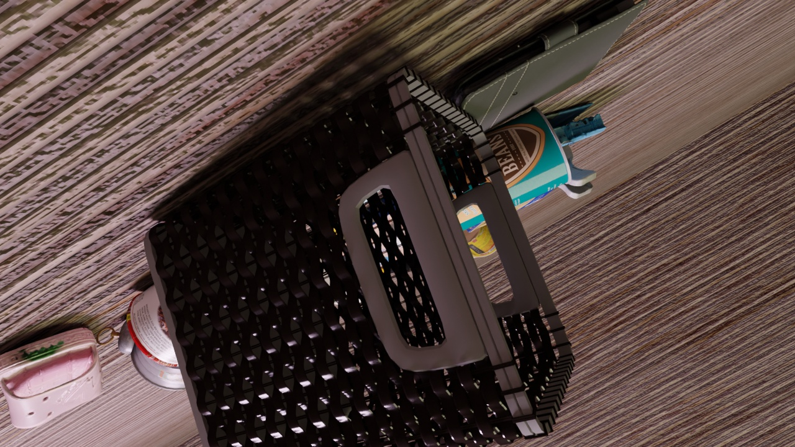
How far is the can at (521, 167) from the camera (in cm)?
68.3
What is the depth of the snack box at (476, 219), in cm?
110.9
